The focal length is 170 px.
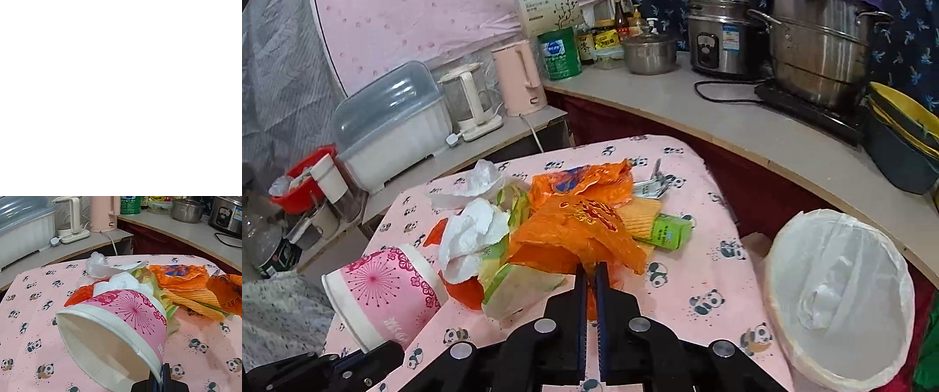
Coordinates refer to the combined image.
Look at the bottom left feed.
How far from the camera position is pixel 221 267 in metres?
0.518

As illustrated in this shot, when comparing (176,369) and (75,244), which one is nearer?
(176,369)

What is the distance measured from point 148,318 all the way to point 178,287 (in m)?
0.209

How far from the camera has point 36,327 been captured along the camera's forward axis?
334 millimetres

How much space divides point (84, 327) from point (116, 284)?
151mm

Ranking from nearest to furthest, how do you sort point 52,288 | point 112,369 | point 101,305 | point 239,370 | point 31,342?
1. point 101,305
2. point 112,369
3. point 239,370
4. point 31,342
5. point 52,288

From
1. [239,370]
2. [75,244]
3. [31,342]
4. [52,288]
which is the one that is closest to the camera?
[239,370]

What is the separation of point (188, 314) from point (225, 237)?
0.575m

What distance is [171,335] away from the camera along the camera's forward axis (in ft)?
0.962

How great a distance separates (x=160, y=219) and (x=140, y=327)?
841 millimetres

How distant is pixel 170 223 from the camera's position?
0.772m

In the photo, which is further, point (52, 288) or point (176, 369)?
point (52, 288)

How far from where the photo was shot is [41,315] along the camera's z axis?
1.190 ft

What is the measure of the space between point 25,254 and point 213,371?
793 mm

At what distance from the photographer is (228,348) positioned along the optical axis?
0.255 m

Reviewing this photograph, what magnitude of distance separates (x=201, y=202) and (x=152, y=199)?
0.388 metres

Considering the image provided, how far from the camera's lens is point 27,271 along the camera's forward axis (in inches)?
21.41

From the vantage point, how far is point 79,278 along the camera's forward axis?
46.5cm

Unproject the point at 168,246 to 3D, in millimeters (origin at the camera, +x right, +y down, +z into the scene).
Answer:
(199, -217, 717)

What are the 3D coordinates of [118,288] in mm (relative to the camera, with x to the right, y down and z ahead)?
(-4, -10, 277)

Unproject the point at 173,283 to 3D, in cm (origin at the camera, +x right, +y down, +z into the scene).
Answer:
(10.1, -2.1, 31.8)

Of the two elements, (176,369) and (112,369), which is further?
(176,369)

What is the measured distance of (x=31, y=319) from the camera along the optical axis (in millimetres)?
356
